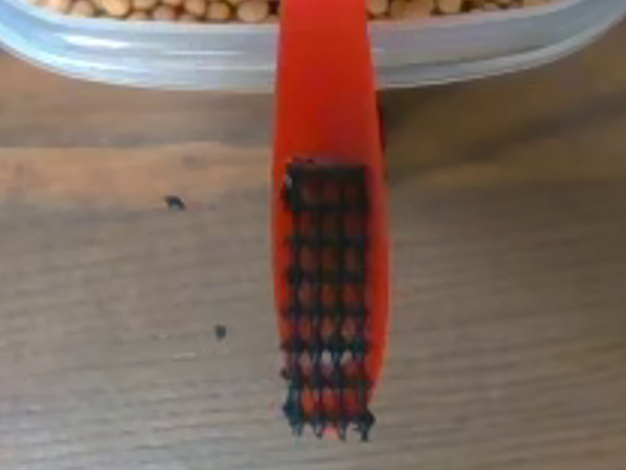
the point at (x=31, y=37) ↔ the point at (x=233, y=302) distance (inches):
3.7
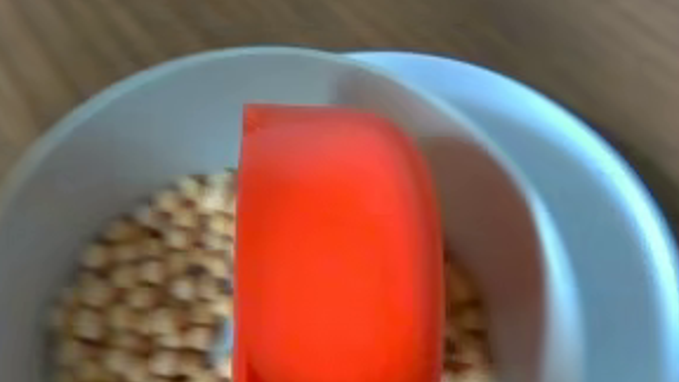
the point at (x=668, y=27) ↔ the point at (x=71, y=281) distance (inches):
7.4
